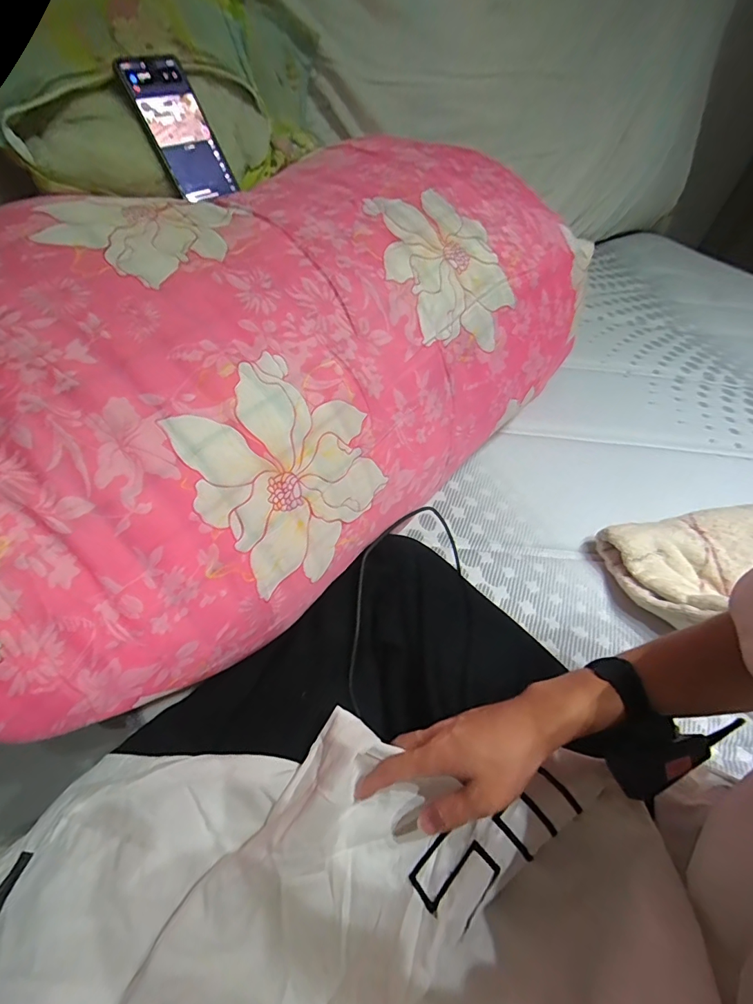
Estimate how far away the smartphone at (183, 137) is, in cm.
52.7
